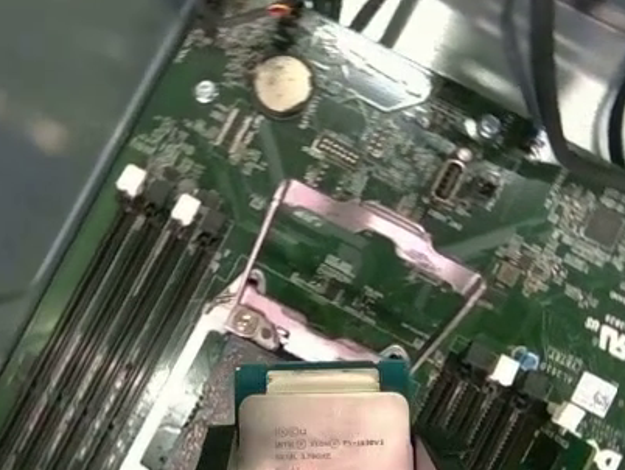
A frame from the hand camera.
<question>Determine the distance from the cpu cover near <364, 245> to point <319, 161>.
[1] 3.3cm
[2] 4.8cm</question>
<answer>[1]</answer>
<question>Determine the distance from point <16, 203> to point <425, 139>.
[1] 8.2cm
[2] 13.4cm</question>
<answer>[2]</answer>
<question>Determine the distance from point <5, 414> to point <5, 399>. (in centimetres)</question>
<answer>0.5cm</answer>
